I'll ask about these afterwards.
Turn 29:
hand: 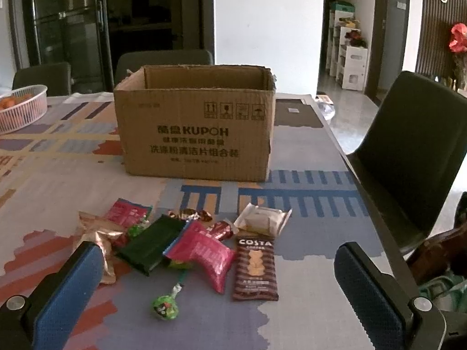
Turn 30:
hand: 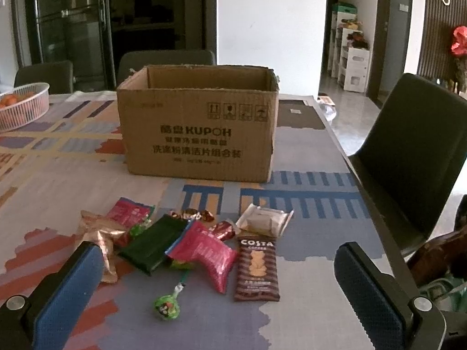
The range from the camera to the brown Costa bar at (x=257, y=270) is 288 millimeters.
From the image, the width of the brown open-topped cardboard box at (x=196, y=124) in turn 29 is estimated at 231 millimeters.
